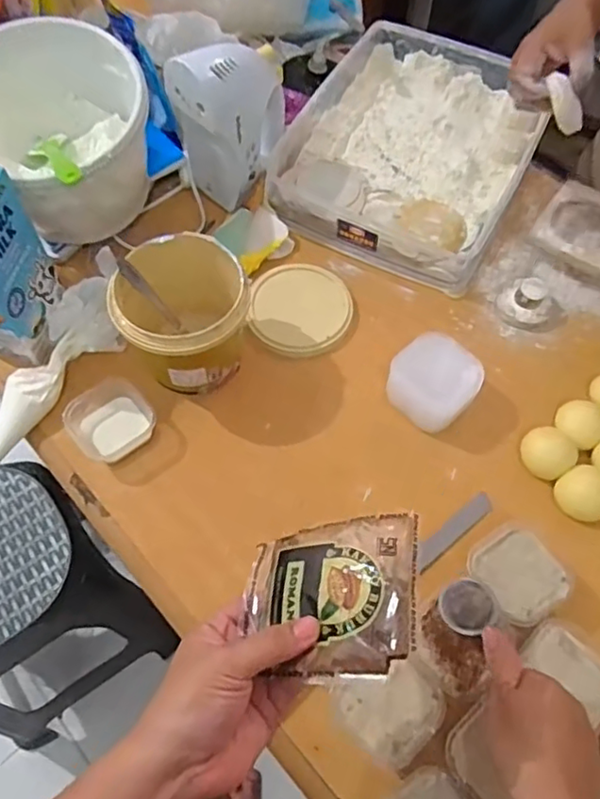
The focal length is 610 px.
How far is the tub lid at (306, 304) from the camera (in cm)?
70.9
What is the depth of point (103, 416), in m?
0.62
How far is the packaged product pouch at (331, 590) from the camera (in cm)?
35.4
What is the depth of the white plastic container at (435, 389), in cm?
63.8
